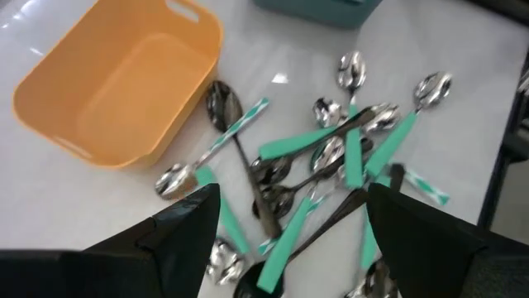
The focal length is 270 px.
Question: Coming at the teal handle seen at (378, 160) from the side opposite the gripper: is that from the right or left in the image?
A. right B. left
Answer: A. right

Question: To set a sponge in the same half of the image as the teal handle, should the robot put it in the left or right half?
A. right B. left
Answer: A. right

